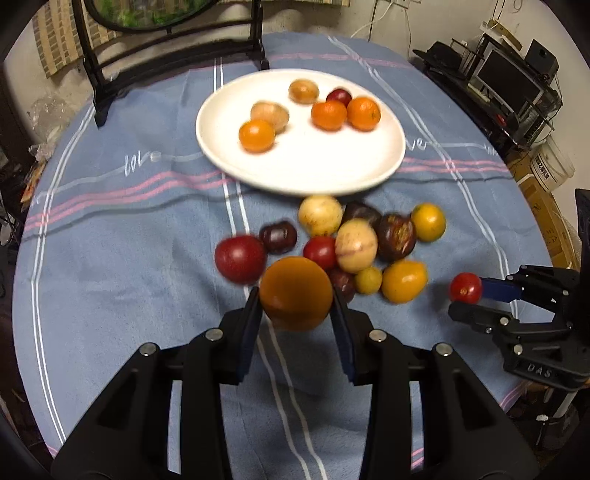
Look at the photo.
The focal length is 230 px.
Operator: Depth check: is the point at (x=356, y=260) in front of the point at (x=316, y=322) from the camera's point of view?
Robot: no
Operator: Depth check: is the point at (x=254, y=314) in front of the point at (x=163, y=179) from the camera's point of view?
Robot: yes
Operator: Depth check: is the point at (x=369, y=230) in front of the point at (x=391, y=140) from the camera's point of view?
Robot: yes
